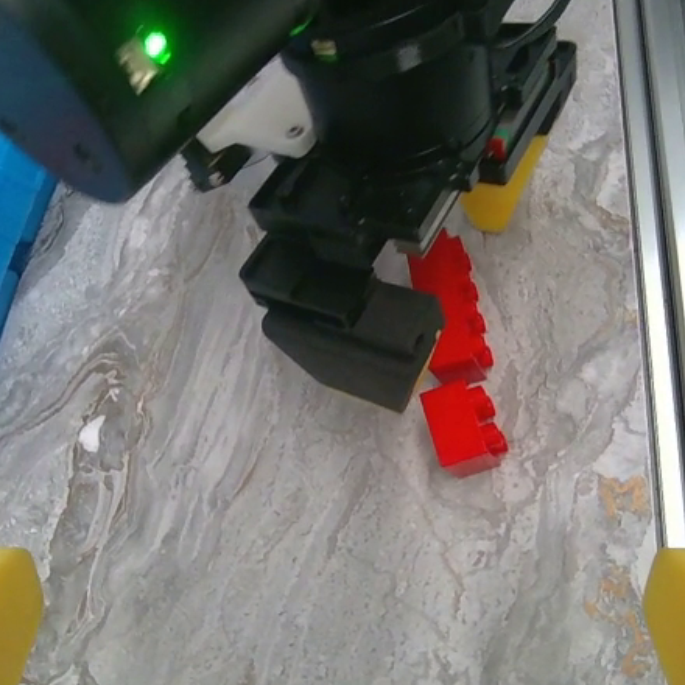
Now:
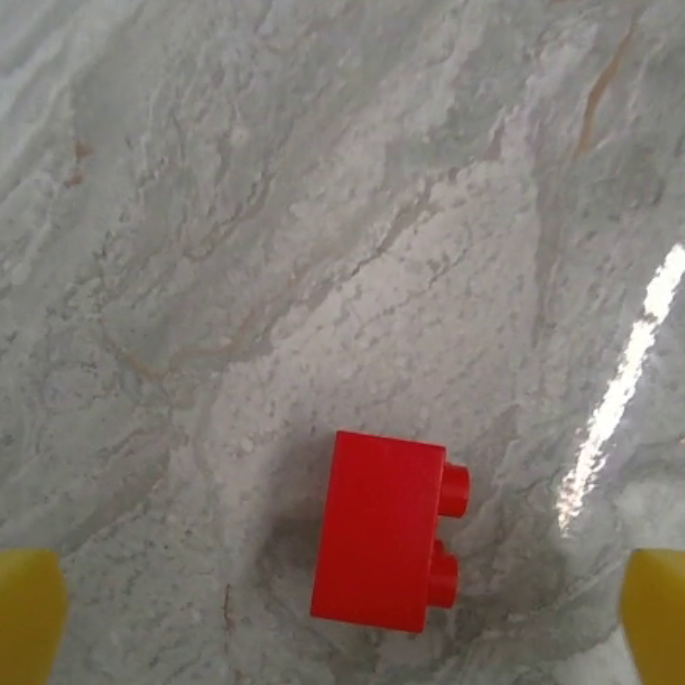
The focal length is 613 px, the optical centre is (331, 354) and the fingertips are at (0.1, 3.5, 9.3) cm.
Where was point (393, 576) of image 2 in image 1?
[466, 436]
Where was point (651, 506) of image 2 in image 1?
[600, 369]
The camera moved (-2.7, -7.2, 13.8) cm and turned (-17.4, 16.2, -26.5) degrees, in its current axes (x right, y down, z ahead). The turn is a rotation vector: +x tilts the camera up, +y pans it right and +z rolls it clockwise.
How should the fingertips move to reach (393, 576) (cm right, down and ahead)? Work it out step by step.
Match in image 1: (466, 436)
Lens distortion: small
Corrected for the turn = (466, 436) rotated by (17.4, -16.2, 26.5) degrees = (288, 265)
Disparity in y = 265 − 576 = -311 px
Pixels from centre = 265 − 354 = -89 px
Depth = (focal length × move down − pixels from centre × move ahead) / disparity = (613 × (-7.2) − (-89) × 13.8) / (-311) = (-4413.6 − (-1228.2)) / (-311) = -3185.4 / (-311) = 10.2 cm
Right of the camera = (x − centre x) × depth / focal length = (393 − 331) × 10.2 / 613 = 1.0 cm
Down from the camera = (y − centre y) × depth / focal length = (576 − 354) × 10.2 / 613 = 3.7 cm
Offset = (right, down, depth) − fingertips = (1.0, 3.7, 10.2) − (0.1, 3.5, 9.3) = (0.9, 0.2, 0.9) cm
Would the fingertips close on that exact spot? maybe
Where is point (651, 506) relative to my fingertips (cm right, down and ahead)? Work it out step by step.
Match in image 1: (600, 369)
Lens distortion: small
Corrected for the turn = (600, 369) rotated by (17.4, -16.2, 26.5) degrees = (427, 265)
Disparity in y = 265 − 506 = -241 px
Pixels from centre = 265 − 354 = -89 px
Depth = (focal length × move down − pixels from centre × move ahead) / disparity = (613 × (-7.2) − (-89) × 13.8) / (-241) = (-4413.6 − (-1228.2)) / (-241) = -3185.4 / (-241) = 13.2 cm
Right of the camera = (x − centre x) × depth / focal length = (651 − 331) × 13.2 / 613 = 6.9 cm
Down from the camera = (y − centre y) × depth / focal length = (506 − 354) × 13.2 / 613 = 3.3 cm
Offset = (right, down, depth) − fingertips = (6.9, 3.3, 13.2) − (0.1, 3.5, 9.3) = (6.8, -0.2, 3.9) cm
Would the fingertips close on that exact spot? no
